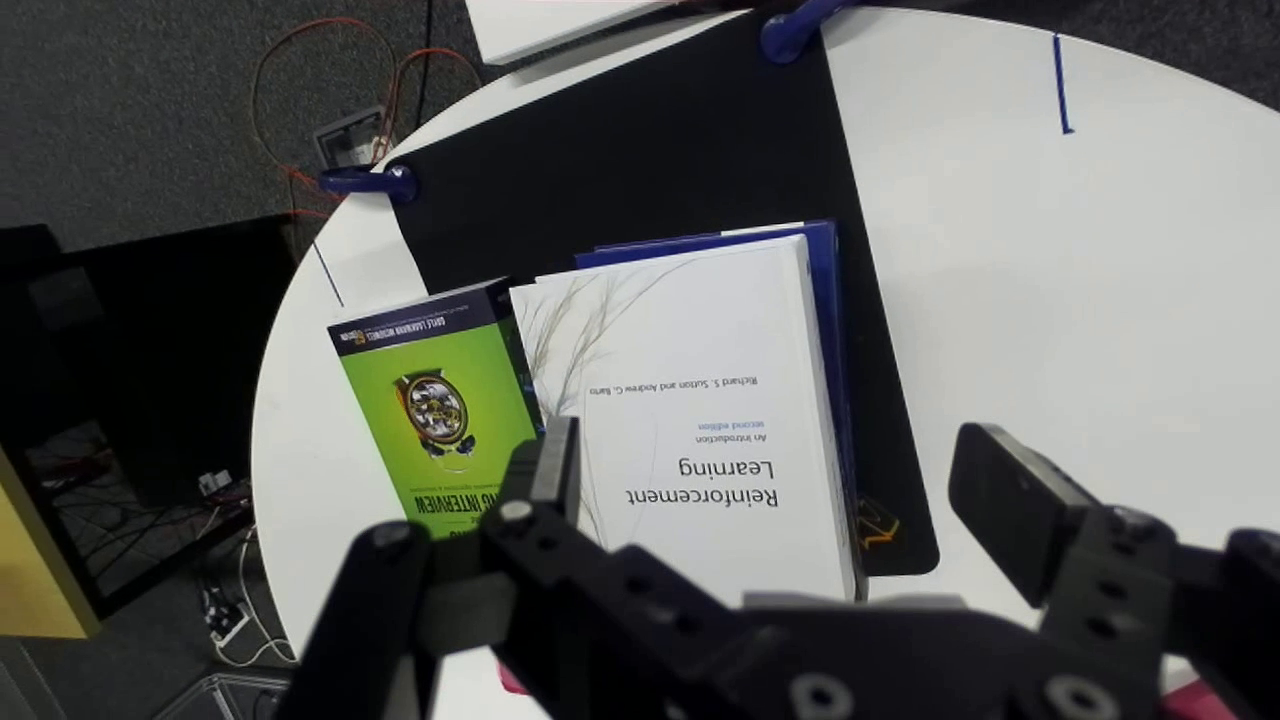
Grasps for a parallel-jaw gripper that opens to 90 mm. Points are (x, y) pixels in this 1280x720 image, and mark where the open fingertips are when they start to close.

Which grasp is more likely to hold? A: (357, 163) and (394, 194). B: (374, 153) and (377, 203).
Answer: B

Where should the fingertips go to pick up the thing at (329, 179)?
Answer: [[368, 158], [375, 199]]

